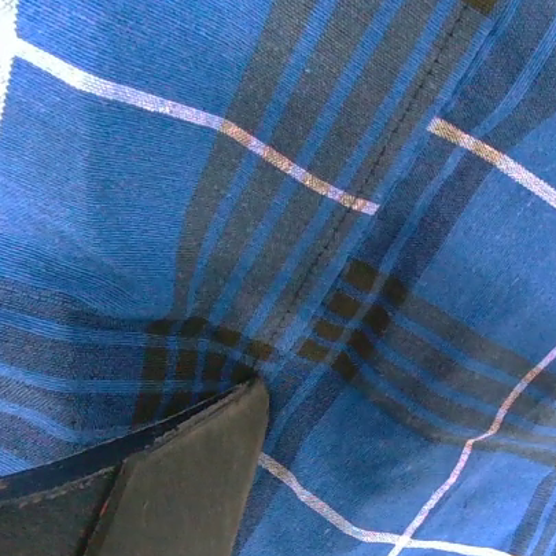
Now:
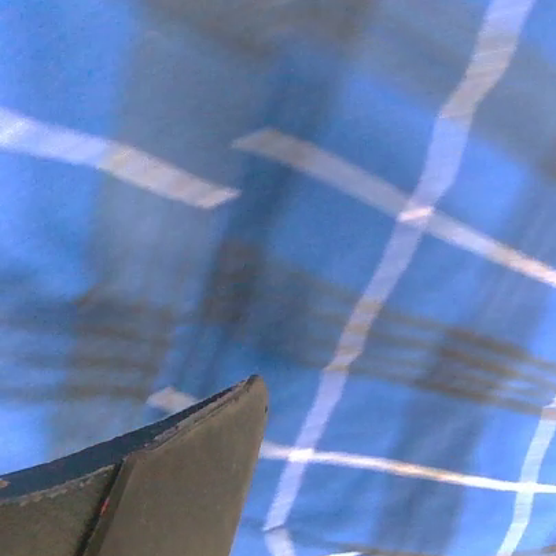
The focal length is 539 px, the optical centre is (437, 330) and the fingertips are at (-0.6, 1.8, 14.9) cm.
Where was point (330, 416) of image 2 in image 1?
[443, 497]
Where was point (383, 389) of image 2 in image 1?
[516, 467]
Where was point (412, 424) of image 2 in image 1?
[539, 509]
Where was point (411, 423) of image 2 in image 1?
[538, 508]
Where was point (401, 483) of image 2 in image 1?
out of view
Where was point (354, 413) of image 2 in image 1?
[476, 496]
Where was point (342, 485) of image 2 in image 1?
out of view
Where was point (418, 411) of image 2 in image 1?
[551, 494]
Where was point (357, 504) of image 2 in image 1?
out of view
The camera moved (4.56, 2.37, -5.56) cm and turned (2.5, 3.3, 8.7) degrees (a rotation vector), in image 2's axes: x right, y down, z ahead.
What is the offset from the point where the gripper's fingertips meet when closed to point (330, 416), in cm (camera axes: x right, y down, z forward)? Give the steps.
Match in image 1: (443, 497)
Lens distortion: small
Corrected for the turn = (443, 497) rotated by (-2.5, -3.3, -8.7) degrees = (439, 522)
Shift in x = 439 - 330 = 109 px
Pixels from centre = 439 - 437 = 2 px
Depth = (focal length * move right - pixels from centre * move ahead) / shift = (539 * 4.56 - 2 * (-5.56)) / 109 = (2457.84 - (-11.12)) / 109 = 2468.96 / 109 = 22.7 cm
Right of the camera = (x - centre x) * depth / focal length = (330 - 437) * 22.7 / 539 = -4.5 cm
Down from the camera = (y - centre y) * depth / focal length = (416 - 330) * 22.7 / 539 = 3.6 cm
Offset = (right, down, depth) - fingertips = (-4.5, 3.6, 22.7) - (-0.6, 1.8, 14.9) = (-3.9, 1.8, 7.8) cm
Would closing now pinch that exact spot? no
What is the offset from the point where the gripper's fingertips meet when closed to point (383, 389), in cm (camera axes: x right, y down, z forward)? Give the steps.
Match in image 1: (516, 467)
Lens distortion: small
Corrected for the turn = (516, 467) rotated by (-2.5, -3.3, -8.7) degrees = (507, 480)
Shift in x = 507 - 383 = 124 px
Pixels from centre = 507 - 437 = 70 px
Depth = (focal length * move right - pixels from centre * move ahead) / shift = (539 * 4.56 - 70 * (-5.56)) / 124 = (2457.84 - (-389.2)) / 124 = 2847.04 / 124 = 23.0 cm
Right of the camera = (x - centre x) * depth / focal length = (383 - 437) * 23.0 / 539 = -2.3 cm
Down from the camera = (y - centre y) * depth / focal length = (389 - 330) * 23.0 / 539 = 2.5 cm
Offset = (right, down, depth) - fingertips = (-2.3, 2.5, 23.0) - (-0.6, 1.8, 14.9) = (-1.7, 0.7, 8.1) cm
Would closing now pinch that exact spot? no
